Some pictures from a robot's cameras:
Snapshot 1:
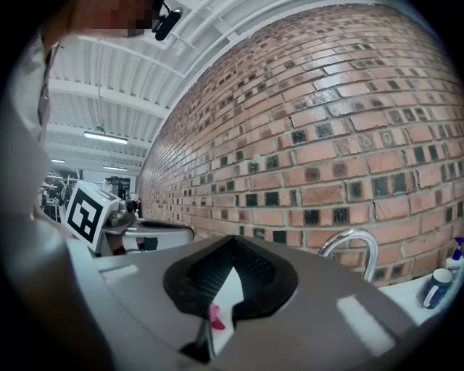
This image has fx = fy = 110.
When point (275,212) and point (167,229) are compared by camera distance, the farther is point (275,212).
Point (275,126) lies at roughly 0.349m from the camera.
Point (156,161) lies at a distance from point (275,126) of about 1.829m.
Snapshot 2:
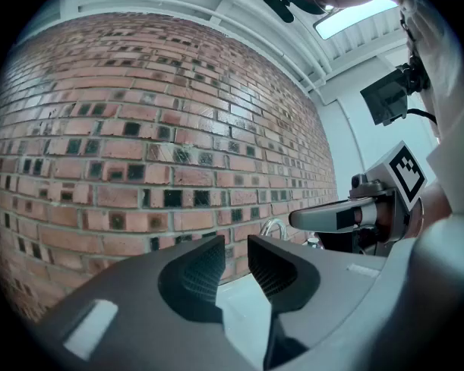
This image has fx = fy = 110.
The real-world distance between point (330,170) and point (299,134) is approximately 0.739m.
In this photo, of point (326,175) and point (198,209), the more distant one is point (326,175).
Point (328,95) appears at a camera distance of 1.069m.
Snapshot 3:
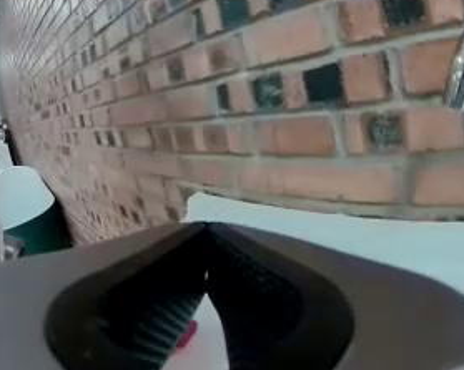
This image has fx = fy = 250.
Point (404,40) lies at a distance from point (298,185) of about 0.215m.
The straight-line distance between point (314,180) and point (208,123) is 0.183m.
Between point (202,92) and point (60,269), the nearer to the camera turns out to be point (60,269).
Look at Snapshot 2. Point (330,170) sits 1.047m from the camera.
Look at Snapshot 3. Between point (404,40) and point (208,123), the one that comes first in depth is point (404,40).
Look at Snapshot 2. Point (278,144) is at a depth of 0.547m.
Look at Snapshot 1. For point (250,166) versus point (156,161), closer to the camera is point (250,166).
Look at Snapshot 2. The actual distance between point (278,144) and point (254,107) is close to 0.223m.
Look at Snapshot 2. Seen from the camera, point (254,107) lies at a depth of 0.494m.
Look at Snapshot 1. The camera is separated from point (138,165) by 3.687m.
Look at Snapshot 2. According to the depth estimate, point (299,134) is 0.715m from the camera.
